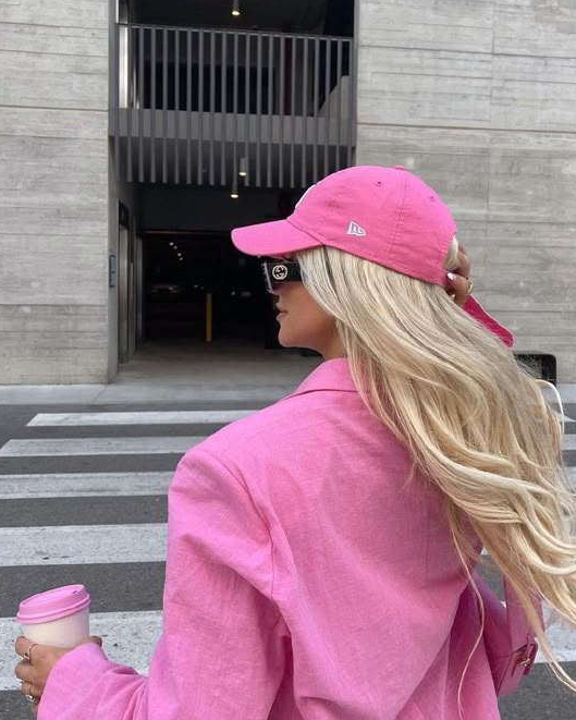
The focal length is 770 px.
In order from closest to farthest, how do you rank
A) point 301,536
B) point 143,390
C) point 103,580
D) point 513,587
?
1. point 301,536
2. point 513,587
3. point 103,580
4. point 143,390

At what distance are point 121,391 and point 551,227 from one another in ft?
23.6

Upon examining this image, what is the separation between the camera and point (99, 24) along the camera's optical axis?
438 inches

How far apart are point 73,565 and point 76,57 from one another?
8.80 m

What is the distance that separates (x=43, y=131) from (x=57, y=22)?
61.4 inches

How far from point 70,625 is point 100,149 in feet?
36.2

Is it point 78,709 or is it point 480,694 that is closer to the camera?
point 78,709

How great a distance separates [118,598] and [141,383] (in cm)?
791

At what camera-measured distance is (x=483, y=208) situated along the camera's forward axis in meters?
12.1

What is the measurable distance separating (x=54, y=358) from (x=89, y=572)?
7.52m

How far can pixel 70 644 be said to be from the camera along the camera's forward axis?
1129 mm

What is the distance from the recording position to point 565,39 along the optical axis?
1200cm

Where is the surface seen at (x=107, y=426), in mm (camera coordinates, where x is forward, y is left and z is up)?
(8673, 2004, -734)

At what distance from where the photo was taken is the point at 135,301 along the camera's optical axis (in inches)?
673

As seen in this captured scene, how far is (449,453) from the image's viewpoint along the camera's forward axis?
102 cm

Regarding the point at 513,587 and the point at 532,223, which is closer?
the point at 513,587

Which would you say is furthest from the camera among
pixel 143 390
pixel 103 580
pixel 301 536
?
pixel 143 390

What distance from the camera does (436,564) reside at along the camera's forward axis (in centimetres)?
106

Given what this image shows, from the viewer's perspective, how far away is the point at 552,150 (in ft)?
39.8

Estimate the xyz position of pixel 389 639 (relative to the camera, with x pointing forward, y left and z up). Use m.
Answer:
(1.02, -0.13, -0.36)

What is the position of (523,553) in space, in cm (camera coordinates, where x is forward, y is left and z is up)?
(109, -33, -27)

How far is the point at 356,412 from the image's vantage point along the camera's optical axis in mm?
1009

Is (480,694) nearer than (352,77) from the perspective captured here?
Yes
